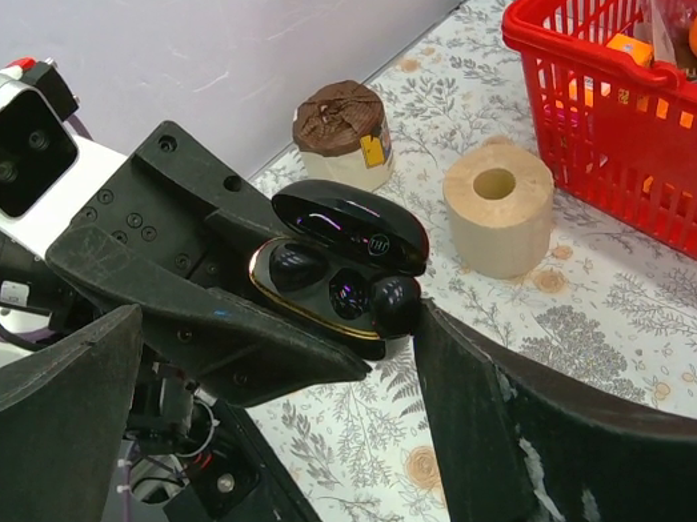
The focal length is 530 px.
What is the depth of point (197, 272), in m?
0.223
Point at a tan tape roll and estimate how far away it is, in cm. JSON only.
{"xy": [499, 189], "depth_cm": 54.6}
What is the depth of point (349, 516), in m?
0.516
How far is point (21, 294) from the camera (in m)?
0.270
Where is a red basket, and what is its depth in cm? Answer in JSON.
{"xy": [625, 151], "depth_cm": 47.2}
